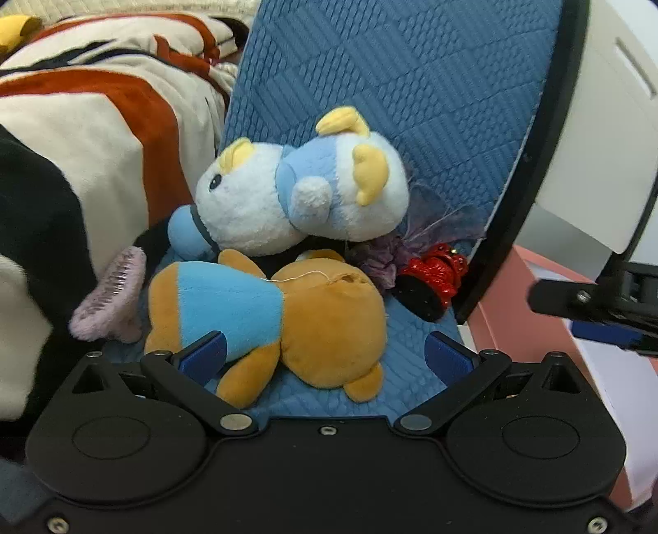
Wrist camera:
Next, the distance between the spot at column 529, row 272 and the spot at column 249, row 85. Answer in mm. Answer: 397 mm.
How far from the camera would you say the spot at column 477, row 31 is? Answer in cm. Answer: 25.6 cm.
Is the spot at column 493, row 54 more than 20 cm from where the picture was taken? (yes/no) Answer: Yes.
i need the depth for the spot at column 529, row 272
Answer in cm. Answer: 29.8 cm.
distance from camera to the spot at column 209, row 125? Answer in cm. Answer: 39.1 cm.
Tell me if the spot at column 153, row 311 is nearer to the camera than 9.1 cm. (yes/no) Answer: No.
